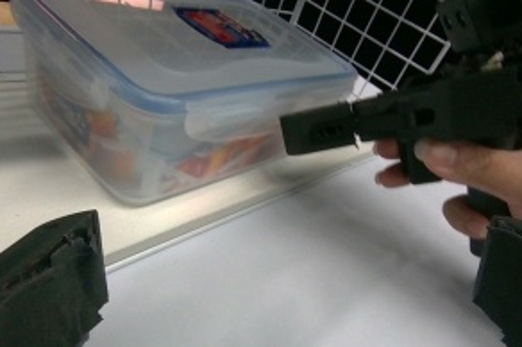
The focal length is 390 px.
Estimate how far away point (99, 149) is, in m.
0.196
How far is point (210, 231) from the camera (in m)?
0.229
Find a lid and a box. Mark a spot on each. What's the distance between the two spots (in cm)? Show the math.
Lid: pixel (188, 49), depth ≈ 20.5 cm
Box: pixel (168, 79), depth ≈ 17.7 cm
Offset across the image ≈ 2.6 cm
Depth offset = 20.5 - 17.7 = 2.8 cm
Distance = √(offset across the image² + depth offset²) = √(2.6² + 2.8²) = 3.8 cm
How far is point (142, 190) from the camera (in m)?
0.200
